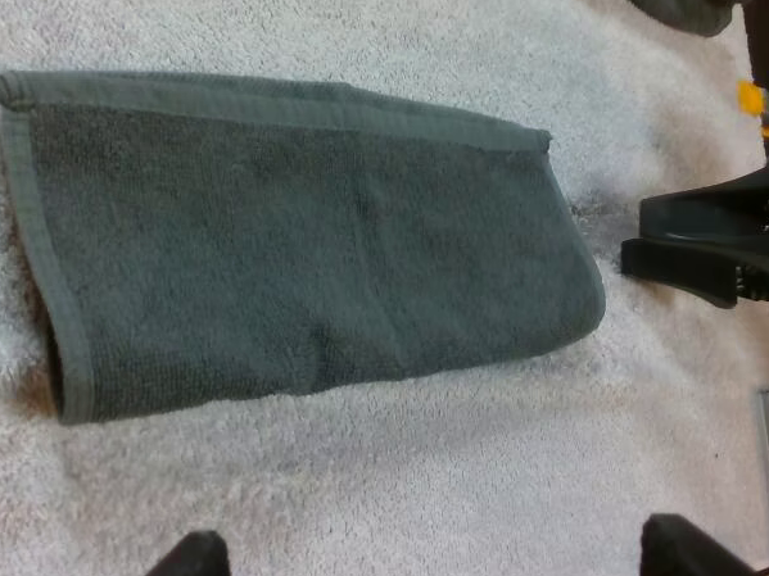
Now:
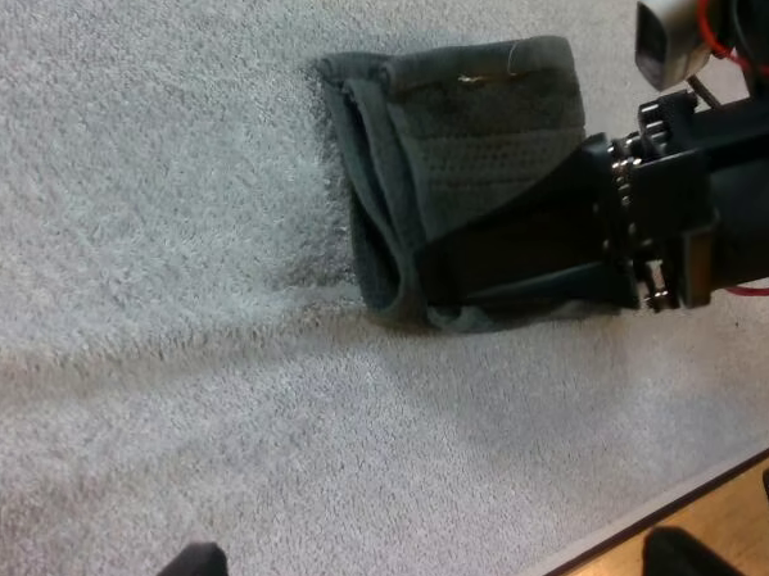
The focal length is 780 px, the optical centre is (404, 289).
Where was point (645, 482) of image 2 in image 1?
out of view
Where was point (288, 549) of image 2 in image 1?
out of view
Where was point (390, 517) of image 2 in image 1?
out of view
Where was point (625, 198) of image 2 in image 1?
moved
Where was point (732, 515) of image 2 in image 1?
out of view
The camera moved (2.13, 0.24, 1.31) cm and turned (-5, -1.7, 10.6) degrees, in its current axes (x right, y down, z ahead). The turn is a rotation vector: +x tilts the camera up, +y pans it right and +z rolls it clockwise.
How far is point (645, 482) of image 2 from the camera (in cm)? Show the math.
Match in image 1: out of view, so can't triangulate
Depth by eye ≈ 43.4 cm
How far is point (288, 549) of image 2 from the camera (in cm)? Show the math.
Match in image 1: out of view, so can't triangulate
Depth by eye ≈ 30.5 cm
